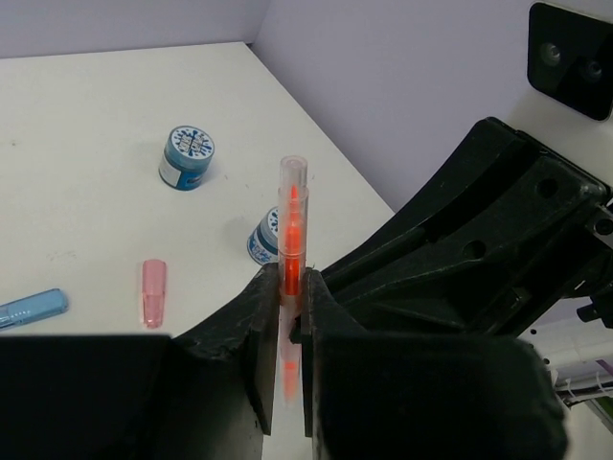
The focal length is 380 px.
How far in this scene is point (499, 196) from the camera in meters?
0.16

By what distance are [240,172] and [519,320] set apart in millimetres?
526

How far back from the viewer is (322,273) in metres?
0.16

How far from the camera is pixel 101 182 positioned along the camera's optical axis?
0.50 meters

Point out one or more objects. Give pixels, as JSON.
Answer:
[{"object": "clear tube", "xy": [292, 207]}]

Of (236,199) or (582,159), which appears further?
(236,199)

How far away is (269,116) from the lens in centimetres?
74.6

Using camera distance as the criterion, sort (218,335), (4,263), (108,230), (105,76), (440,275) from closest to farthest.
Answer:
(218,335), (440,275), (4,263), (108,230), (105,76)

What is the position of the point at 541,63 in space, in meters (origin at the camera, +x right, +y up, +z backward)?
(0.094, 0.068, -0.150)

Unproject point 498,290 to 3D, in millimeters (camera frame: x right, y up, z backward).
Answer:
(79, -23, -153)

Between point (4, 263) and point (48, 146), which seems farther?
point (48, 146)

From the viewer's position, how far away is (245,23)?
2.640 ft

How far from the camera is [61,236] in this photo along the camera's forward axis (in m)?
0.44

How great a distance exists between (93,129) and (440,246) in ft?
1.79

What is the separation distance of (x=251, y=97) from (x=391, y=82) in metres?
0.28

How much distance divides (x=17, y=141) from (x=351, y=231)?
1.671 feet

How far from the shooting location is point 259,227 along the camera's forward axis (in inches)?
20.68

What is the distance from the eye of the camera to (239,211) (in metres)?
0.58
